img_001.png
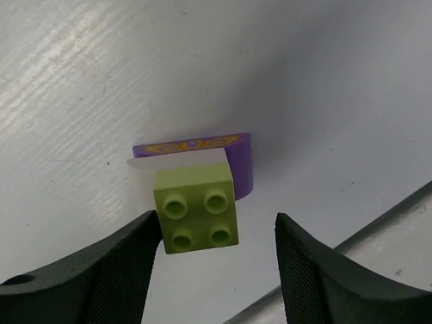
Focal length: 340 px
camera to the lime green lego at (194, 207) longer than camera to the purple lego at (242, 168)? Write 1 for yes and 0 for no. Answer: 0
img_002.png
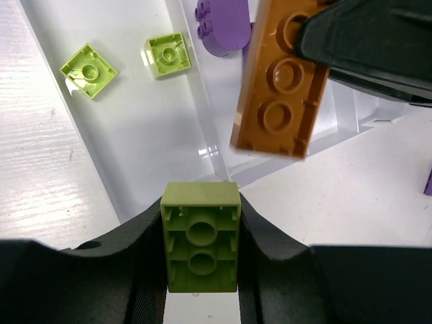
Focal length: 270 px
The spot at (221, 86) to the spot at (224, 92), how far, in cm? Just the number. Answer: 0.7
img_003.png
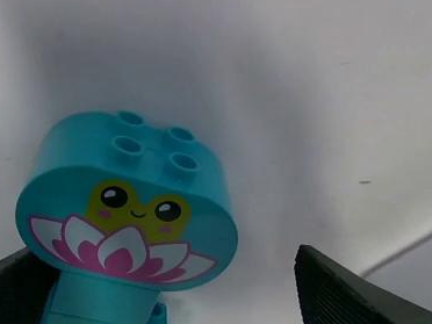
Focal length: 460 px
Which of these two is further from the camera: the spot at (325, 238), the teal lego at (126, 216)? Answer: spot at (325, 238)
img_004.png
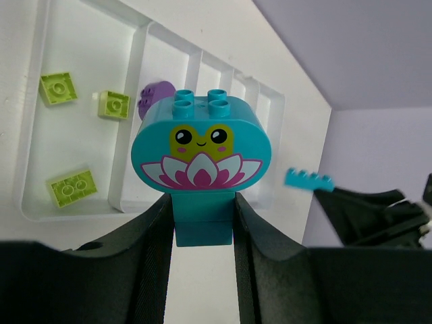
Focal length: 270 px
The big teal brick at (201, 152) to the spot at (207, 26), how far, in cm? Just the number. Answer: 43.0
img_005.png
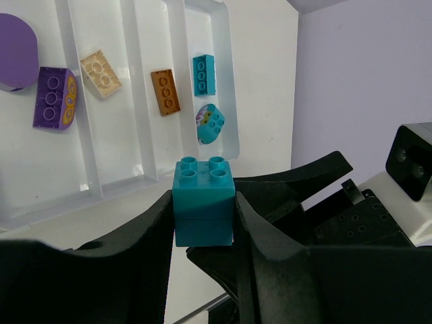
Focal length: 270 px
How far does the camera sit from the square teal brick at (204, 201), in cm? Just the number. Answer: 13.3
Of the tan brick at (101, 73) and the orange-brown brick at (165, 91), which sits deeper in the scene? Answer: orange-brown brick
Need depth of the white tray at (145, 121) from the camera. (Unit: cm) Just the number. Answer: 36.7
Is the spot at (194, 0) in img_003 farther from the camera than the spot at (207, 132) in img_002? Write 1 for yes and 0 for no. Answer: 0
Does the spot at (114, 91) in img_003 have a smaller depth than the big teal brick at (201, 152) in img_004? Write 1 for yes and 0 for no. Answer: 0
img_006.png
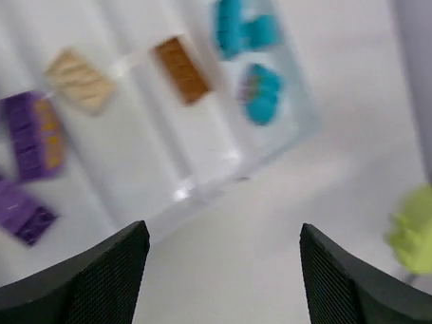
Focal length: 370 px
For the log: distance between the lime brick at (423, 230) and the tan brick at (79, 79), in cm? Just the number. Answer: 29.9
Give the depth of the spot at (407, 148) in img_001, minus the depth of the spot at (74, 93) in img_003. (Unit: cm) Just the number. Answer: 5.3
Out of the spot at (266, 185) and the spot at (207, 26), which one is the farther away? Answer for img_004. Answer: spot at (266, 185)
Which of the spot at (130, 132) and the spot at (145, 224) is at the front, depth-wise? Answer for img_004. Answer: spot at (145, 224)
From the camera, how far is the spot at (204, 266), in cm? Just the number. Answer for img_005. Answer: 15.2
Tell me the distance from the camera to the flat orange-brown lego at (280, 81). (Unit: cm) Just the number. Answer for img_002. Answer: 10.3
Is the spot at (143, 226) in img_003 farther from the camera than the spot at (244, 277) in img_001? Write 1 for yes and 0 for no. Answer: 0
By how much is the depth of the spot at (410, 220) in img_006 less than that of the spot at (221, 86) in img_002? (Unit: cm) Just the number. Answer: 6.0
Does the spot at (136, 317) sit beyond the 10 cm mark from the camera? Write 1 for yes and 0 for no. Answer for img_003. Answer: 1
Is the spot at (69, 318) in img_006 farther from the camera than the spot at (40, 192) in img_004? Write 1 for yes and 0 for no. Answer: 0
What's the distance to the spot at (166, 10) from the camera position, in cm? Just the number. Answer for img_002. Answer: 24.5
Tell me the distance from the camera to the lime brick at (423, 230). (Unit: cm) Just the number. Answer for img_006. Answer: 21.2
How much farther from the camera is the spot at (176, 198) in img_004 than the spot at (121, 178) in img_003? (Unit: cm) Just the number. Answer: 2.7
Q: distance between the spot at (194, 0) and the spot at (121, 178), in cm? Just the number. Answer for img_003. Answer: 5.3
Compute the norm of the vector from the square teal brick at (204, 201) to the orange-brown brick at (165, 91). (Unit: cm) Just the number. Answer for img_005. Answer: 29.8
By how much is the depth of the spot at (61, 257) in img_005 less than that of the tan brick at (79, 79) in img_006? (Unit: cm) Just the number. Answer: 30.0
